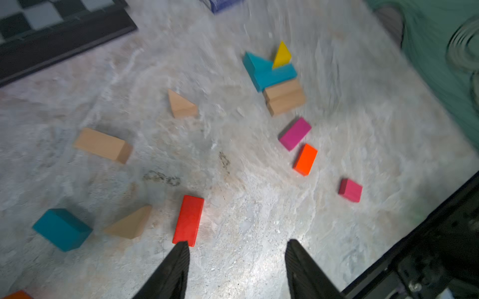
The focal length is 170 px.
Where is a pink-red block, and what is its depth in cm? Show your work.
Location: (350, 188)
Endpoints: (347, 199), (353, 181)
Apparent span = √((353 - 347)² + (199 - 181)²) = 19 px
Actual span ≈ 3.2 cm
Distance = focal length · actual span / apparent span = 170 · 3.2 / 19 = 28.6 cm
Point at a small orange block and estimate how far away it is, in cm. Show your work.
Location: (303, 165)
Endpoints: (300, 173), (312, 146)
Apparent span = √((312 - 300)² + (173 - 146)²) = 30 px
Actual span ≈ 5.2 cm
Distance = focal length · actual span / apparent span = 170 · 5.2 / 30 = 29.5 cm
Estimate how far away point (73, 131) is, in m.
0.257
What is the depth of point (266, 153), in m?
0.298
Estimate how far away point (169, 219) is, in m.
0.247
